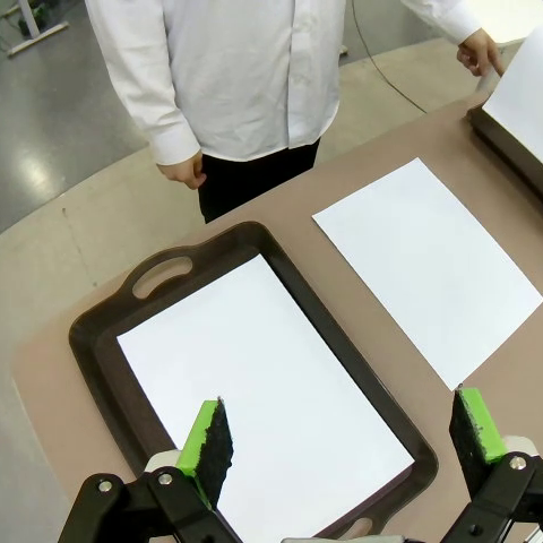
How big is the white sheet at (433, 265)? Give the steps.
Actual span ~ 29.3 cm
Edge pixels: (369, 185), (498, 346)
Span in pixels = sqrt((498 - 369)**2 + (346 - 185)**2) = 206 px
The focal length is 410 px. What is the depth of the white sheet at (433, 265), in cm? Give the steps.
Distance from the camera = focal length * actual span / span in pixels = 410 * 29.3 / 206 = 58.3 cm
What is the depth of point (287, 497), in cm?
40.7
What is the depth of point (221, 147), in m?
0.687
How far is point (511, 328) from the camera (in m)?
0.520
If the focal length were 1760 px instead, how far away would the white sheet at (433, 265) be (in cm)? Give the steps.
Distance from the camera = focal length * actual span / span in pixels = 1760 * 29.3 / 206 = 250.3 cm
